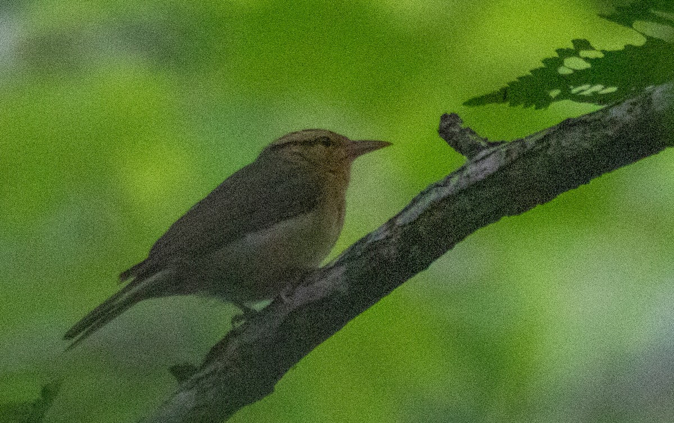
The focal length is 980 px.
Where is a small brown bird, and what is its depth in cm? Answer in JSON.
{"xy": [247, 229], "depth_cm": 33.7}
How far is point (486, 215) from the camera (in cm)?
28.8
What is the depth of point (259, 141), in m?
0.359
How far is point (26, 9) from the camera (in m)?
0.358
